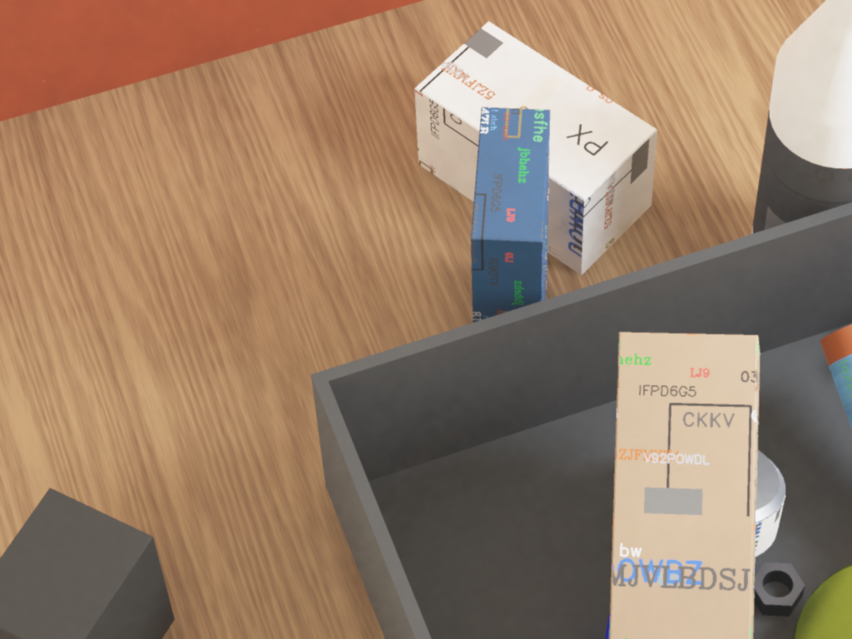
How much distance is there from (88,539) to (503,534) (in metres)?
0.242

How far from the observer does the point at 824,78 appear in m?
1.271

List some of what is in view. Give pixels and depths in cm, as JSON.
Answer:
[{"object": "box", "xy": [582, 140], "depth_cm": 142.0}]

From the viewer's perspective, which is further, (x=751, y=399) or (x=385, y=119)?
(x=385, y=119)

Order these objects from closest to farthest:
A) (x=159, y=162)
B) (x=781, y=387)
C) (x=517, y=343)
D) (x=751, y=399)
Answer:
1. (x=751, y=399)
2. (x=517, y=343)
3. (x=781, y=387)
4. (x=159, y=162)

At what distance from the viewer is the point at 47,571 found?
1.250 metres

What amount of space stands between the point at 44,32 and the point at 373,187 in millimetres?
223

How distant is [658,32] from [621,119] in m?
0.156

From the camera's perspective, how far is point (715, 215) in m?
1.481

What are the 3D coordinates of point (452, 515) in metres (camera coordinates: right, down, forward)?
(0.015, 0.111, 1.368)

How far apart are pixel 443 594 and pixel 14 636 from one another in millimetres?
245

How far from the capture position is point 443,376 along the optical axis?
1319mm

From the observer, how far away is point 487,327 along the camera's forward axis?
4.257ft

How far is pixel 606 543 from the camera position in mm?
1355

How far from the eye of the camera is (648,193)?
1471mm

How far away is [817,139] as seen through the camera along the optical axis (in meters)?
1.297

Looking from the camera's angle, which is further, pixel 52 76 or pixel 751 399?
pixel 52 76

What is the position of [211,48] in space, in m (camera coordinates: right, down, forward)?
(-0.137, -0.174, 1.551)
